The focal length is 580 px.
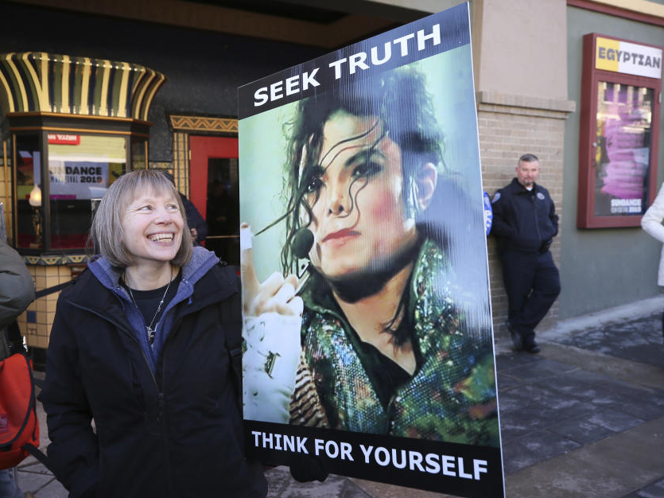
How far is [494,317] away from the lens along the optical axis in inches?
258

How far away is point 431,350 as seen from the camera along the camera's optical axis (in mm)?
1364

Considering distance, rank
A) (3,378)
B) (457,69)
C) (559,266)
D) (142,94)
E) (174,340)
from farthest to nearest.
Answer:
(559,266)
(142,94)
(3,378)
(174,340)
(457,69)

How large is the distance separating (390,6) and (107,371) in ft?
16.8

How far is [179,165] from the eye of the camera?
23.9 ft

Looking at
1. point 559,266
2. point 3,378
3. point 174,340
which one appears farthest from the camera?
point 559,266

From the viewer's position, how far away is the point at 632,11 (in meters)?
7.47

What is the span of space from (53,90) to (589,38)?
235 inches

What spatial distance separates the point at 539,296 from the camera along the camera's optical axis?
596 cm

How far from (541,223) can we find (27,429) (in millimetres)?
5127

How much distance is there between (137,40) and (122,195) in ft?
19.4

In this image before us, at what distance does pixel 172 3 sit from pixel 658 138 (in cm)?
655

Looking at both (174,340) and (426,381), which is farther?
(174,340)

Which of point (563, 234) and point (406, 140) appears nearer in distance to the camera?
point (406, 140)

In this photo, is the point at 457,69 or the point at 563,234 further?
the point at 563,234

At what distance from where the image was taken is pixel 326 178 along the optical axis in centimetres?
154

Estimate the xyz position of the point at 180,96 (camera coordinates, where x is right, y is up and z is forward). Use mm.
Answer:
(-1893, 1898, 7248)

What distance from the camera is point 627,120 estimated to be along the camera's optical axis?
7.55 metres

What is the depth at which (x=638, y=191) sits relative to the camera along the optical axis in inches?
307

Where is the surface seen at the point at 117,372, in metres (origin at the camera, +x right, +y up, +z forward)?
(-0.60, -0.35, 1.62)

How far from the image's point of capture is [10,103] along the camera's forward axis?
17.3ft

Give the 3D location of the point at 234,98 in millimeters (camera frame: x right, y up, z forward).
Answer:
(-1269, 1970, 7607)

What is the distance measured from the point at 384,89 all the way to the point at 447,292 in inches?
20.5
